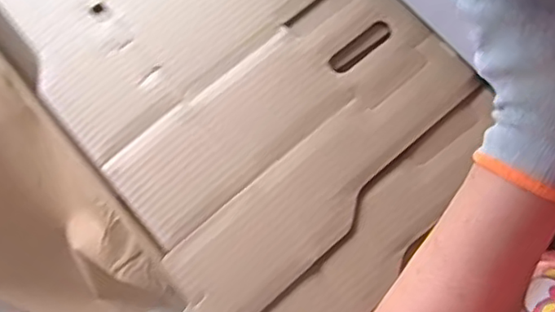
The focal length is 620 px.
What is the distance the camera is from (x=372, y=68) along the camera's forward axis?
0.507 m

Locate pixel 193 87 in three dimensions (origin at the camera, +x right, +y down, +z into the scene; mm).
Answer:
(-65, -56, 536)

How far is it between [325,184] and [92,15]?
25.7 centimetres

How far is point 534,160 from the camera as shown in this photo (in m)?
0.253

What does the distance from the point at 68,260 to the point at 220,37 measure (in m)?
0.542

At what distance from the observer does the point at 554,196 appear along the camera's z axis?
253mm

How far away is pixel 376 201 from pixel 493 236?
0.220m

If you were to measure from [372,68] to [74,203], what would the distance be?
0.472m

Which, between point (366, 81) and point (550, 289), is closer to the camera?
point (550, 289)

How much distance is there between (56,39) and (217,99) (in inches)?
5.97

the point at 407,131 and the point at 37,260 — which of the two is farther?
the point at 37,260

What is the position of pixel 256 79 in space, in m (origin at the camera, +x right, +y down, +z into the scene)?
(-0.015, -0.063, 0.531)

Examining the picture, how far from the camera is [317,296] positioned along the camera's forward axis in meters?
0.472

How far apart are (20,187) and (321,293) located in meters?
0.578

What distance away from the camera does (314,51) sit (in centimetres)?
52.8

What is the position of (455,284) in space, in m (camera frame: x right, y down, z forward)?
(0.079, 0.057, 0.265)

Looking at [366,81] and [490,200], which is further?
[366,81]

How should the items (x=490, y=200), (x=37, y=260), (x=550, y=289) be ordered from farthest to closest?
(x=37, y=260) > (x=550, y=289) > (x=490, y=200)

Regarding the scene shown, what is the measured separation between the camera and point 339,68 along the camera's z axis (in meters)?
0.523

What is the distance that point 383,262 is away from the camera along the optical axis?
0.470 m

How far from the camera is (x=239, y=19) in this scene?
1.788ft

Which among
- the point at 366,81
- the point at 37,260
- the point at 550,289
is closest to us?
the point at 550,289

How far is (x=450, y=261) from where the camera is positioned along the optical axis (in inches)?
10.57
